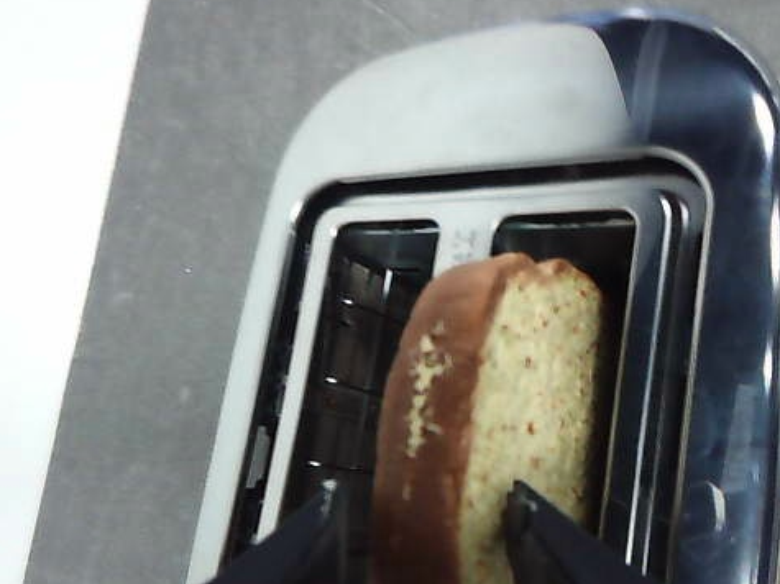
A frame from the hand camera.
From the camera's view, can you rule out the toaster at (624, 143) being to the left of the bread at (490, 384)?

yes

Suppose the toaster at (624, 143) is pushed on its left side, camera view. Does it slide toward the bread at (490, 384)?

no

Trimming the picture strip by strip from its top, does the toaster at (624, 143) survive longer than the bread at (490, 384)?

no

